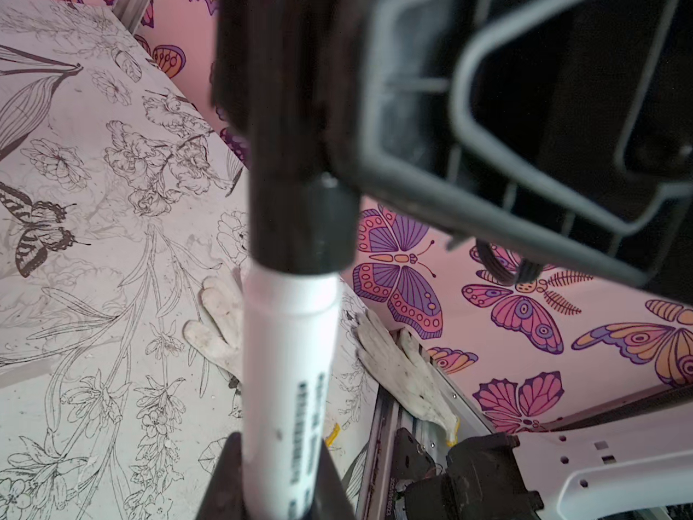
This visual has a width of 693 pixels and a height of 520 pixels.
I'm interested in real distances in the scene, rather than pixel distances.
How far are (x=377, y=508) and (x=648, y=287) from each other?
0.425 metres

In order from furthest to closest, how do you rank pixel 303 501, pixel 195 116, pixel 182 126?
1. pixel 195 116
2. pixel 182 126
3. pixel 303 501

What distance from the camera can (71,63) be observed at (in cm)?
41.0

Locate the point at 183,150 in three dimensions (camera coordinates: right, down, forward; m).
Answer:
(-0.238, -0.149, 0.496)

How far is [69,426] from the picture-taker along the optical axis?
0.233m

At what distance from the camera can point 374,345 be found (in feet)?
1.976

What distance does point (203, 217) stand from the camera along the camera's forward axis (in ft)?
1.491

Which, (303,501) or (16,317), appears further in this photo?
(16,317)

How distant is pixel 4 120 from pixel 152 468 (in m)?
0.337

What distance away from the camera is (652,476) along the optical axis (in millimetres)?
339

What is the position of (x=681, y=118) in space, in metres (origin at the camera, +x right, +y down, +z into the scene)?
(0.054, -0.022, 0.073)

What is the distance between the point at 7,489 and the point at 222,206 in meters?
0.368

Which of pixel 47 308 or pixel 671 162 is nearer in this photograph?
pixel 671 162

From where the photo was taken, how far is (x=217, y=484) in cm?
6.5

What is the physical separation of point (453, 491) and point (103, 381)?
35.2 cm

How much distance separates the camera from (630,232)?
2.91 inches

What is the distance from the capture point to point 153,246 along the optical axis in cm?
36.9

